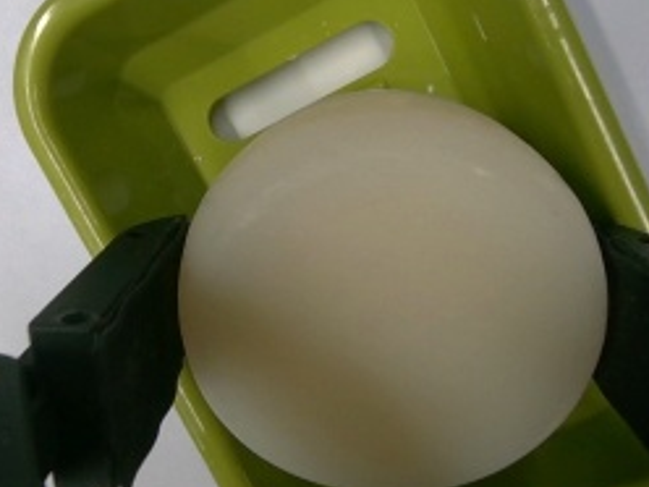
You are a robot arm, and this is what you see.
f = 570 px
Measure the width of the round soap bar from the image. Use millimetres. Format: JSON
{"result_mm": 59}
